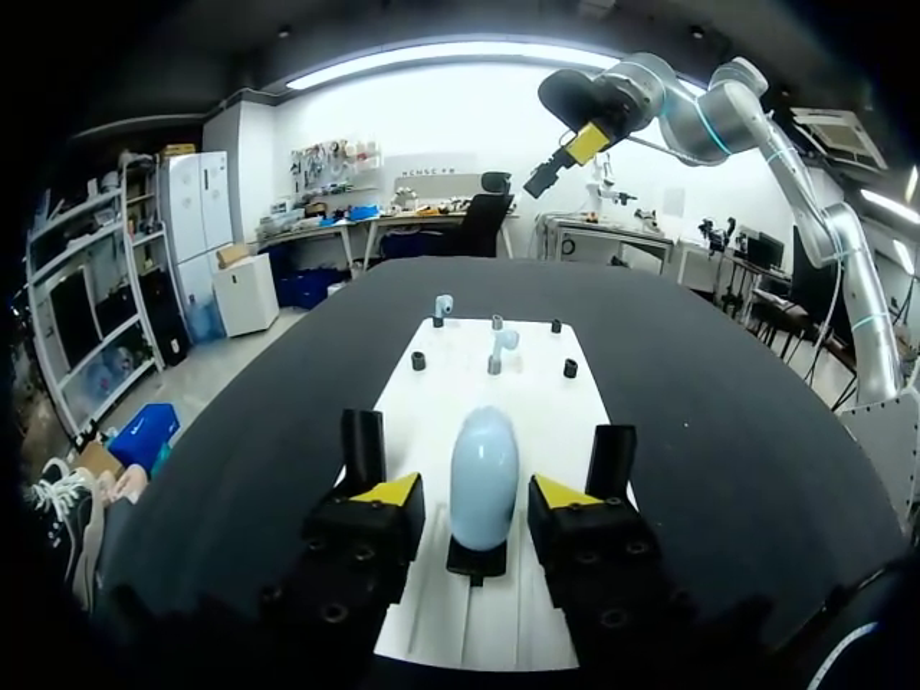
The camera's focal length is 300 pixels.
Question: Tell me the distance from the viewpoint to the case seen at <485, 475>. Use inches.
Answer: 3.7

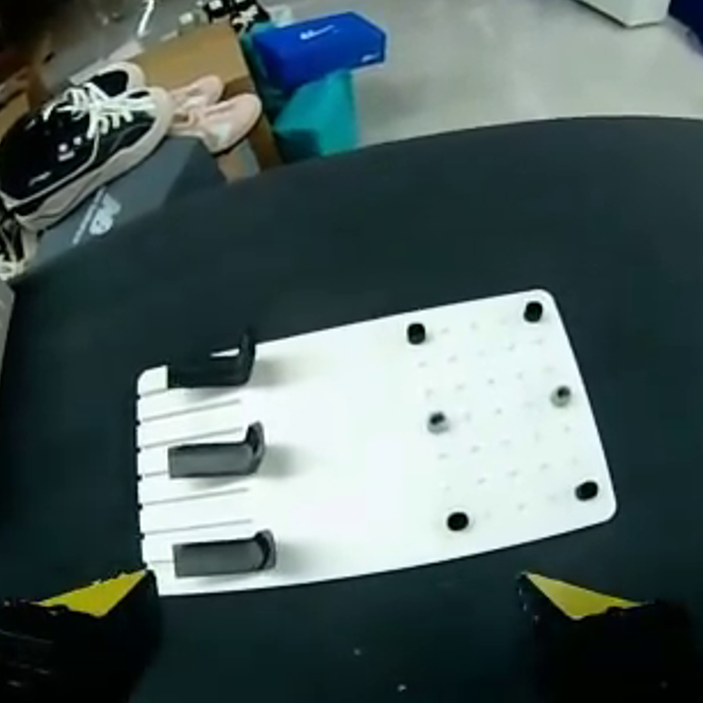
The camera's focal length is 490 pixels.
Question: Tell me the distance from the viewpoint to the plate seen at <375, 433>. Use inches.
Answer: 11.5

